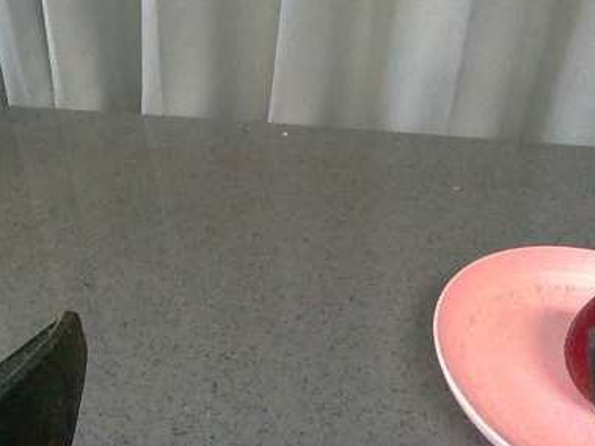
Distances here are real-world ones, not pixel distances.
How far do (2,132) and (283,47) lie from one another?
34.3 centimetres

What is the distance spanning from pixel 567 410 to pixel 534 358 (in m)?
0.044

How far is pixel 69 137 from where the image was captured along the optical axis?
0.709m

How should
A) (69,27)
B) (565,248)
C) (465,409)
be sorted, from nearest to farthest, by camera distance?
(465,409) < (565,248) < (69,27)

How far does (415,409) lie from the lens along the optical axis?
39.5 cm

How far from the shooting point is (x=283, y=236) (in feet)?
1.807

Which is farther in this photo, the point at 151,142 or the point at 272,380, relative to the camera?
the point at 151,142

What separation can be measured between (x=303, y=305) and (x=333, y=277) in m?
0.044

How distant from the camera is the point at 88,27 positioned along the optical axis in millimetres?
703

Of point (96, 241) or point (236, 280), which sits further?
point (96, 241)

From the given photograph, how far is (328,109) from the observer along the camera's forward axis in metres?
0.745

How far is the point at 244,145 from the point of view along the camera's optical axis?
706 mm

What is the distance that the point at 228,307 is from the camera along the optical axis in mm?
471

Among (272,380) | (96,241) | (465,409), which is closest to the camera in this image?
(465,409)

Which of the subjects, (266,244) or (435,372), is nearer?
(435,372)

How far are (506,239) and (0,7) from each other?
0.590m

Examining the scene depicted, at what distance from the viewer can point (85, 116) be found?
75.8cm

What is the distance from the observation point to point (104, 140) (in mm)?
704

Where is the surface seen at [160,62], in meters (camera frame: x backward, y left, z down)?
(-0.704, 0.156, -0.184)

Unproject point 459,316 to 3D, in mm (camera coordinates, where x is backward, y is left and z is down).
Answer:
(-452, -115, 66)

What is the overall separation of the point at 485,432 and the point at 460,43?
0.439m

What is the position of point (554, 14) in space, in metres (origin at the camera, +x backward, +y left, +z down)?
(-0.671, -0.275, -0.222)

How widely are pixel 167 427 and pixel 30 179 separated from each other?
35.7 cm
